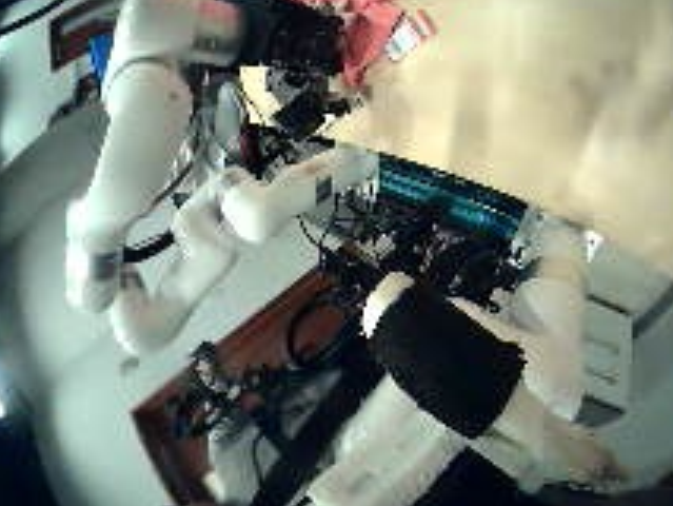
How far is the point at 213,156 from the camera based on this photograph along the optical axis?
1349 mm

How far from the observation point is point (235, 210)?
1.279 feet

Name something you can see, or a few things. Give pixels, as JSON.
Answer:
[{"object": "worktop", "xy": [589, 96]}]

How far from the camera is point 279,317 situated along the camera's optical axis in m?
1.689

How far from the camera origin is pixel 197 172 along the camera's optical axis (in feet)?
4.361

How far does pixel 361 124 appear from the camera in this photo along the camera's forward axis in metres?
0.422

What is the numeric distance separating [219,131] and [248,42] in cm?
133.4

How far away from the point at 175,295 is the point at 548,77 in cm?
61.1

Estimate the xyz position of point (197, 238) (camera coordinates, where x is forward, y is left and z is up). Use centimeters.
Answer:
(37.3, 23.5, 2.0)

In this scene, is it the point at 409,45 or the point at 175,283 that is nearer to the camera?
the point at 409,45

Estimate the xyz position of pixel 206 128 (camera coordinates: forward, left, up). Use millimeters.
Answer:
(1271, 827, 756)

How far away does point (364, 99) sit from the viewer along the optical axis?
38.1cm

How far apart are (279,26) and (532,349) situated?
41.5 cm

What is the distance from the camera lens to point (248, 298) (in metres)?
1.737

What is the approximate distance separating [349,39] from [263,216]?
1.097 feet

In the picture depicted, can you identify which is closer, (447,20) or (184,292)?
(447,20)

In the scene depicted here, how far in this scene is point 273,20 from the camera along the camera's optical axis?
17.7cm

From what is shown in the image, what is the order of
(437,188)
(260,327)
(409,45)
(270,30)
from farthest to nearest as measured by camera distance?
(260,327), (437,188), (409,45), (270,30)
